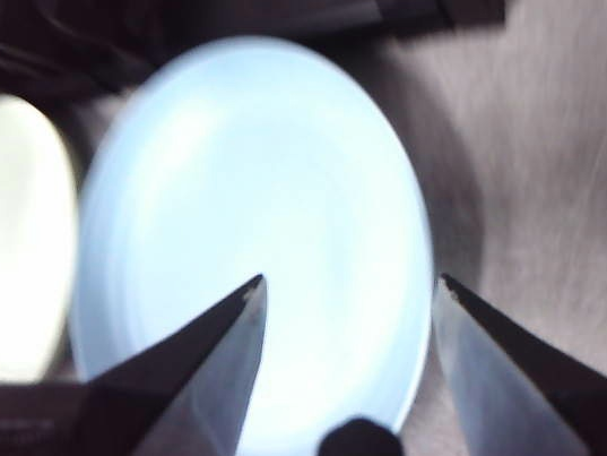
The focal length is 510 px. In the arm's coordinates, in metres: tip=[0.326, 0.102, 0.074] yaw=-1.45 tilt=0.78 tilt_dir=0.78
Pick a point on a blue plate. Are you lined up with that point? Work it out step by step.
Blue plate: pixel (253, 248)
Spot straight below the gripper: (450, 292)
Gap right in the picture ~ -0.098 m
Gap up in the picture ~ 0.021 m
Picture right, in the arm's axes = (cos(yaw), sin(yaw)) = (cos(-1.45), sin(-1.45)) = (0.121, -0.993)
Picture up, in the arm's axes = (-sin(yaw), cos(yaw)) = (0.993, 0.121)
Move = gap right * picture right + gap up * picture up = -0.098 * (0.121, -0.993) + 0.021 * (0.993, 0.121) = (0.009, 0.100) m
Goal = tip + move = (0.326, 0.102) + (0.009, 0.100) = (0.335, 0.202) m
Length of the move = sqrt(0.009**2 + 0.100**2) = 0.100 m
Lined up (within 0.02 m)? 0.100 >= 0.02, so no
